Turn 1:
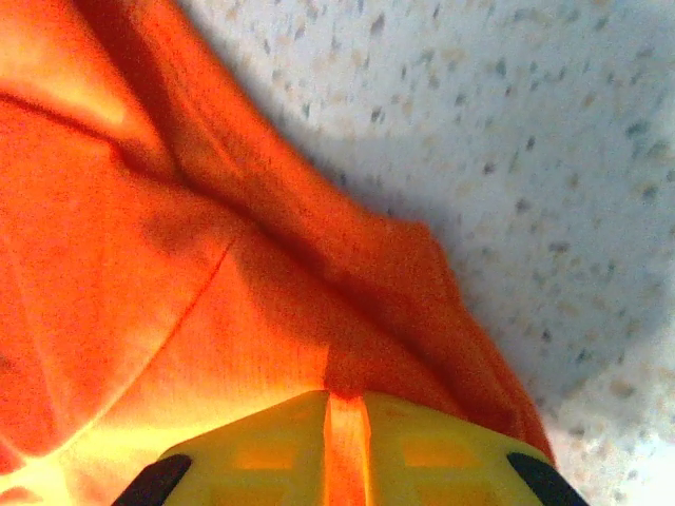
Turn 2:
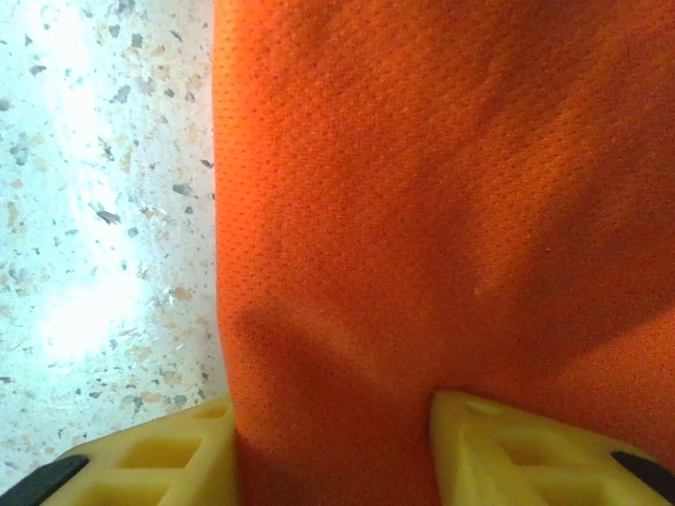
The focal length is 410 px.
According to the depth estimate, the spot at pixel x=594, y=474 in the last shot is 5.7 cm from the camera.
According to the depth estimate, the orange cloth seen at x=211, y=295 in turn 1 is 10.7 cm from the camera.
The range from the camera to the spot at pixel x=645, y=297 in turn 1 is 7.6 cm.
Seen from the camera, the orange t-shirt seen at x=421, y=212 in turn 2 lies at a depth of 7.6 cm.
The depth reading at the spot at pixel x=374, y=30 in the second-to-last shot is 8.7 cm.
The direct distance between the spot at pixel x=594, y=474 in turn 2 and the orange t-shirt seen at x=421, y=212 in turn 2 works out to 4.8 cm.
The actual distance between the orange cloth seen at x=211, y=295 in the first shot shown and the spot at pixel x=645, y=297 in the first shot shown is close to 9.5 cm.
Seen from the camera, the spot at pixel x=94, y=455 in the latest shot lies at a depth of 6.4 cm.
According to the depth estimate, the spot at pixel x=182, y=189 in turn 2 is 7.9 cm from the camera.
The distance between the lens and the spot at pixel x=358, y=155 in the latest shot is 7.1 cm.
